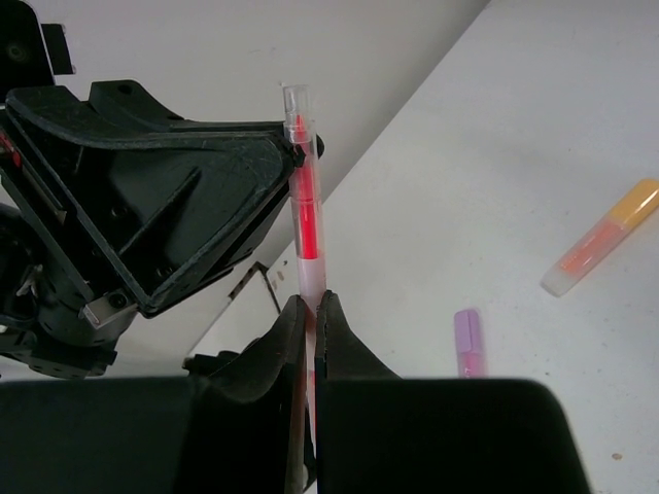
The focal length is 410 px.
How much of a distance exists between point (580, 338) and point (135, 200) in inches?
13.18

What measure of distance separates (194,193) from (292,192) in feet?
0.121

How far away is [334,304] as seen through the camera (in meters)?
0.129

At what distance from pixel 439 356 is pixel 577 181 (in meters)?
0.216

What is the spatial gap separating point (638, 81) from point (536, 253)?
19.6cm

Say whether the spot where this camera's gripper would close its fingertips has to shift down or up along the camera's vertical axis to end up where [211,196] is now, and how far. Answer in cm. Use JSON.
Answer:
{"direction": "up", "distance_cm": 3.7}

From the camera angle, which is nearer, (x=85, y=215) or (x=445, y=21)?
(x=85, y=215)

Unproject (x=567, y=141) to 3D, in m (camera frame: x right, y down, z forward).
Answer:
(0.244, -0.112, 0.416)

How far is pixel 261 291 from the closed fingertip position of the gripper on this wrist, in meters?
0.582

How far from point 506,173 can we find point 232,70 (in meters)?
0.415

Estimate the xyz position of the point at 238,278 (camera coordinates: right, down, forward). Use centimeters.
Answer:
(-17.8, 5.5, 78.0)

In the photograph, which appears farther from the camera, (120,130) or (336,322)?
(120,130)

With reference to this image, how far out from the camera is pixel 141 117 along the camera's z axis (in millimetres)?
169

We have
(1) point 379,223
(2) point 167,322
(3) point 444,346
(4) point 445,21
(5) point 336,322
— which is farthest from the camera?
(2) point 167,322

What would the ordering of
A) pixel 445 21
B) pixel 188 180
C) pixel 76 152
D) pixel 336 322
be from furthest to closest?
pixel 445 21 > pixel 76 152 > pixel 188 180 > pixel 336 322

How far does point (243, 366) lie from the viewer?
3.23 inches

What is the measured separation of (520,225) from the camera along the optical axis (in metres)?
0.411

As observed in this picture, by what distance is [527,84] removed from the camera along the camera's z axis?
1.618 ft

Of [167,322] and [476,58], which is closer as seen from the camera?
[476,58]

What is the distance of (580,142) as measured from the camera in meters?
0.405

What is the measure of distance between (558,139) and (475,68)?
0.702 ft

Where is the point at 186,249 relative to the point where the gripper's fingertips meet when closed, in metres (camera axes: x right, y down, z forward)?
(-0.049, -0.019, 0.002)

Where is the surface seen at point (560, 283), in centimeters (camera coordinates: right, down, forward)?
(19.5, 2.9, 34.4)

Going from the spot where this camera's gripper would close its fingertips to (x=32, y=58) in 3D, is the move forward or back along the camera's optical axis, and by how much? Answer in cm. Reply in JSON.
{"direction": "forward", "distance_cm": 3.3}

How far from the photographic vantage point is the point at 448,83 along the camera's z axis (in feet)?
1.999

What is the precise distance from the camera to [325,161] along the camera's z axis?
0.715m

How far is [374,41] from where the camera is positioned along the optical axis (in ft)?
2.121
